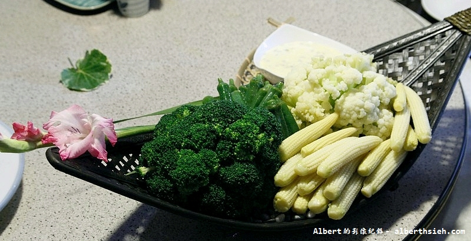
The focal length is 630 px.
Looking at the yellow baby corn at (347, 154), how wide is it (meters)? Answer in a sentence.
To grasp the yellow baby corn at (347, 154), the gripper must open about 0.018 meters.
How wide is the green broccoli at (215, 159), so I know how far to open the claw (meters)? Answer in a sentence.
Side to side, the width of the green broccoli at (215, 159) is about 0.147 meters.
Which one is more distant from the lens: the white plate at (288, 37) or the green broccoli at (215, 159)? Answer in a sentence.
Comparing the white plate at (288, 37) with the green broccoli at (215, 159), the object at greater depth is the white plate.
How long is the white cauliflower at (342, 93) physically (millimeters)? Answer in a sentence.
The object referred to as the white cauliflower at (342, 93) is roughly 127 millimeters long.
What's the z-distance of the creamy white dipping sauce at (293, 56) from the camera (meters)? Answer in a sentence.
Looking through the camera, the creamy white dipping sauce at (293, 56) is about 0.953 meters away.
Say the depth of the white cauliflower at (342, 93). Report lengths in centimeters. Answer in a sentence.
Seen from the camera, the white cauliflower at (342, 93) lies at a depth of 74.4 centimeters.
